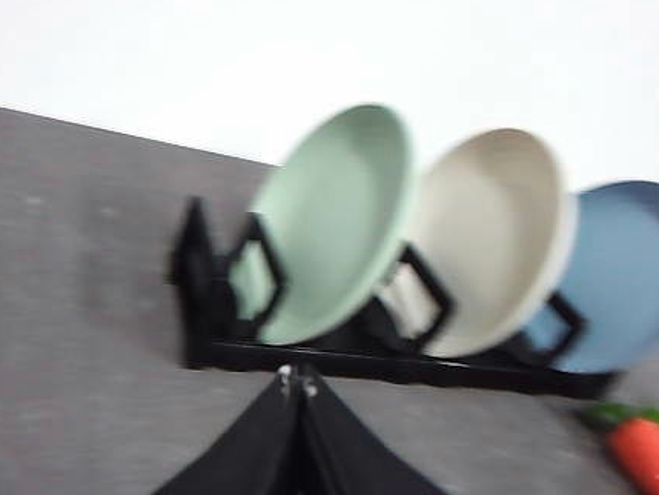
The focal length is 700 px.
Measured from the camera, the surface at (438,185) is 0.650 m away.
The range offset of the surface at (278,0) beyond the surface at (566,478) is 0.248 m.
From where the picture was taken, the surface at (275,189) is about 0.612 m away.
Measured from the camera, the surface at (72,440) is 0.401 m away.
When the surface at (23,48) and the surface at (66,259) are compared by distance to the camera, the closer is the surface at (66,259).
